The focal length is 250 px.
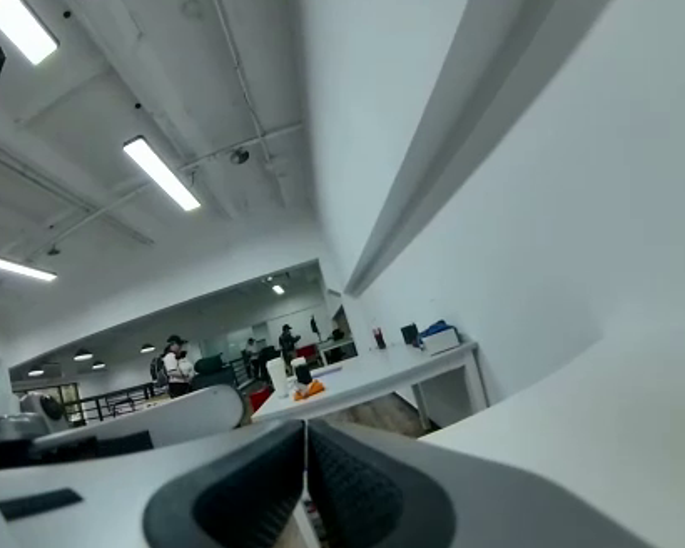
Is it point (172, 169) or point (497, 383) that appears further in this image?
point (172, 169)

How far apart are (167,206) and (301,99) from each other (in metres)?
2.624

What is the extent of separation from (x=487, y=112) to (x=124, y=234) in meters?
4.896

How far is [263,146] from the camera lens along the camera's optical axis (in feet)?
8.497

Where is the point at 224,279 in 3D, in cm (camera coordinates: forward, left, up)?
(368.3, 184.9, -7.5)

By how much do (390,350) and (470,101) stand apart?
1.509 meters

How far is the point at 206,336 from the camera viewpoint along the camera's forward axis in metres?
4.335

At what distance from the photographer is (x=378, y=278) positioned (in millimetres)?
2316

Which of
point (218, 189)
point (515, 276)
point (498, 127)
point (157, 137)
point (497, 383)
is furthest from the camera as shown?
point (218, 189)

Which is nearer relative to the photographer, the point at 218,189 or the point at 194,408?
the point at 194,408

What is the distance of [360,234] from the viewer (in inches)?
72.30

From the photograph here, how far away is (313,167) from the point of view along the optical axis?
112.19 inches

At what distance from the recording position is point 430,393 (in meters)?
1.724

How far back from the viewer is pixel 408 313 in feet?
5.910

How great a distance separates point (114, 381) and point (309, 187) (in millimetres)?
5518

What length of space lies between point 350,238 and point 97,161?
305.6cm

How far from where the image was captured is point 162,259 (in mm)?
3659

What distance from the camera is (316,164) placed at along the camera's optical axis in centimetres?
256.3

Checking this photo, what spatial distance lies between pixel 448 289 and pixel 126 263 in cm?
499.4

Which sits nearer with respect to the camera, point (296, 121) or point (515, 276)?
point (515, 276)

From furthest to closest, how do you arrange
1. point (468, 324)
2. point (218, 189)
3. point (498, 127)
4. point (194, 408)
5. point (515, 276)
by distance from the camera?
1. point (218, 189)
2. point (468, 324)
3. point (515, 276)
4. point (498, 127)
5. point (194, 408)

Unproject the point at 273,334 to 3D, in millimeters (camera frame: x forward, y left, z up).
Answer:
(4533, 1298, -1156)

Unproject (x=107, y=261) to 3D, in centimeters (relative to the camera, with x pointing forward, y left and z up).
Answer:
(350.9, 434.6, 32.3)
